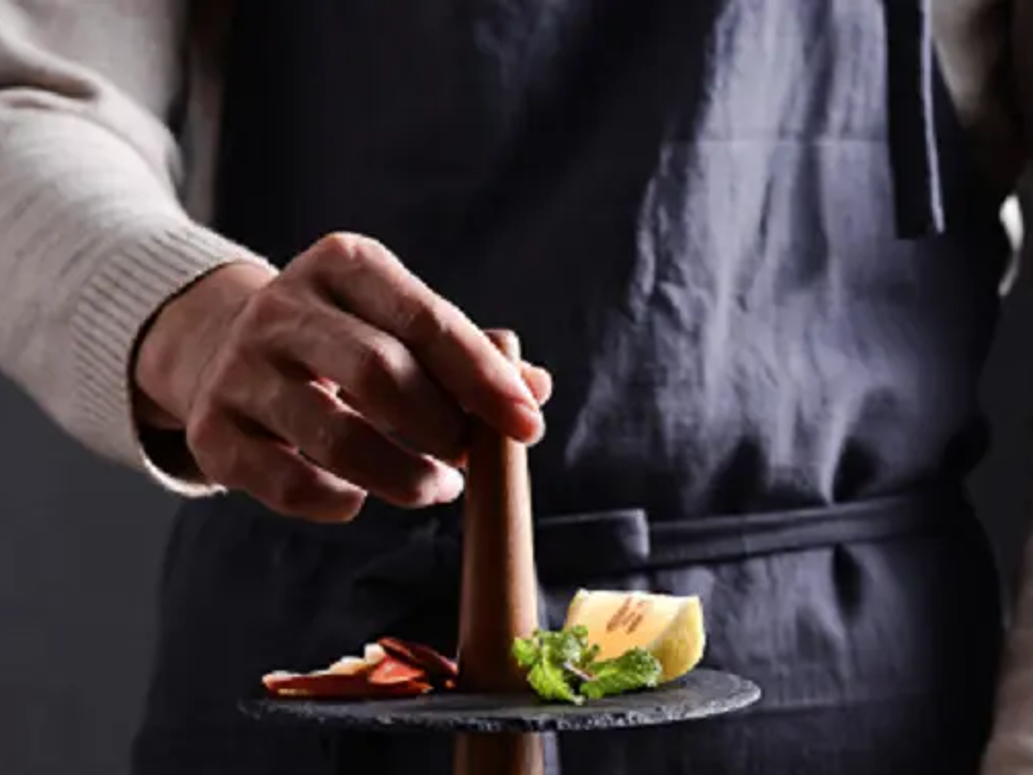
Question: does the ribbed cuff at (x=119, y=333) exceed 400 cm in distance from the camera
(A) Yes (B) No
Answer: (B) No

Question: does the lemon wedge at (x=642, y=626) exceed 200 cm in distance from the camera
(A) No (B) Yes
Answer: (A) No

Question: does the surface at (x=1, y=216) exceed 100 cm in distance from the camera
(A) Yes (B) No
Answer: (A) Yes

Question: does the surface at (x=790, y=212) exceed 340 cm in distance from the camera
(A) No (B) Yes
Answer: (A) No

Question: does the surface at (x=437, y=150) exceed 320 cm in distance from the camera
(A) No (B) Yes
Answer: (A) No

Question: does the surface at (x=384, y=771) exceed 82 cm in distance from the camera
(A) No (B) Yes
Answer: (B) Yes

